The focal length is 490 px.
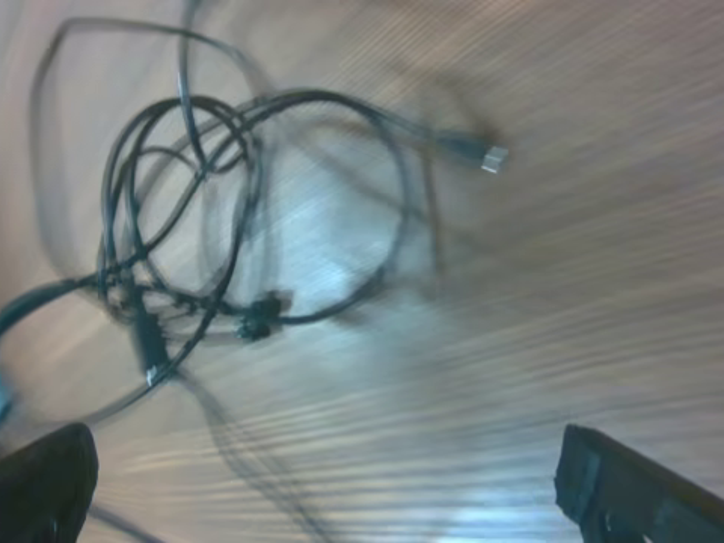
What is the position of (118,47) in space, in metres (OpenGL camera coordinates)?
(-0.206, 0.190, -0.399)

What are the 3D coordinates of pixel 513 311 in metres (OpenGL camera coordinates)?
(0.064, -0.017, -0.212)

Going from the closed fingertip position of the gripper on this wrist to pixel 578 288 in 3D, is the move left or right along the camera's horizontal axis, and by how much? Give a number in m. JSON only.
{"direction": "right", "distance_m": 0.089}

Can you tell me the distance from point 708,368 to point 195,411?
335 mm

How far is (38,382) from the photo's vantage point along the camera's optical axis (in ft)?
2.046

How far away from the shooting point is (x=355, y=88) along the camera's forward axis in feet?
0.823

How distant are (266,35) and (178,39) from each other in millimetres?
97

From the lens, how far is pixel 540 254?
0.202m

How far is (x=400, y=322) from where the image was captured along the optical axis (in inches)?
9.79

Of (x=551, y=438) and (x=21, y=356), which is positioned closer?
(x=551, y=438)

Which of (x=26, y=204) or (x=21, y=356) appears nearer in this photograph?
(x=26, y=204)

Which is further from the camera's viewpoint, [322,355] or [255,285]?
[255,285]

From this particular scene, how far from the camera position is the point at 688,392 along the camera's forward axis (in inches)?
6.91

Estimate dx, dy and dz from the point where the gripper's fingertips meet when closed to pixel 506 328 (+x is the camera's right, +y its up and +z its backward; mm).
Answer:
(67, 10, -120)

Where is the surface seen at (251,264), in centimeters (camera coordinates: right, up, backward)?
(-7.3, 0.4, -31.8)

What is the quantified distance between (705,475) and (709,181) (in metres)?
0.101

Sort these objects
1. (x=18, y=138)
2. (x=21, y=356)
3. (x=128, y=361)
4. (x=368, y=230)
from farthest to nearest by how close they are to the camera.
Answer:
(x=21, y=356)
(x=18, y=138)
(x=128, y=361)
(x=368, y=230)

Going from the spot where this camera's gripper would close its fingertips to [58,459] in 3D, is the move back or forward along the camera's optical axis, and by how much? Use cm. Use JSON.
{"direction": "back", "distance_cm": 1.7}

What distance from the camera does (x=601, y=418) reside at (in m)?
0.194

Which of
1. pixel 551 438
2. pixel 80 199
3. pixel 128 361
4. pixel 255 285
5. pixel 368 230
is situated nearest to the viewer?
pixel 551 438

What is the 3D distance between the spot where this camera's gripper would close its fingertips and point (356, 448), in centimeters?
19.3

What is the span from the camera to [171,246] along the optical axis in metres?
0.378

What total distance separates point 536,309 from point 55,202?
20.82 inches

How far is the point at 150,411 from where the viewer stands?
1.407 feet

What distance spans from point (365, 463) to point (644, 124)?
0.210 metres

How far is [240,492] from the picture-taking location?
35.3 centimetres

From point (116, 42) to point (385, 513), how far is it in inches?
16.37
